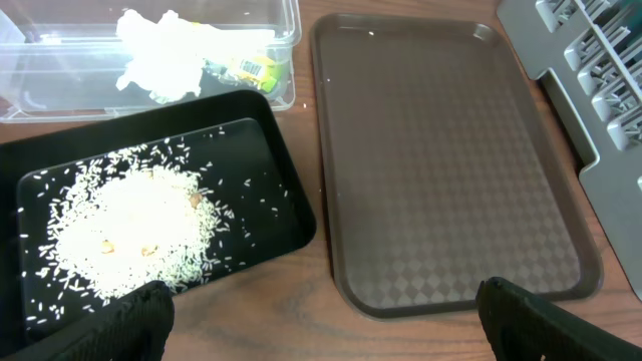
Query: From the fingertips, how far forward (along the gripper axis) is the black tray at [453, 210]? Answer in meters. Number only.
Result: 0.248
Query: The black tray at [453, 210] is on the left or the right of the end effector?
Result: right
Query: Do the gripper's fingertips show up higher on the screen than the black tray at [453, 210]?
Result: no
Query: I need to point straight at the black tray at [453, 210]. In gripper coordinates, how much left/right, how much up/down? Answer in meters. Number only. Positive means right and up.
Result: 0.149, -0.121
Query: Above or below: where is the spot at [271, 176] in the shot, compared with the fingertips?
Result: above
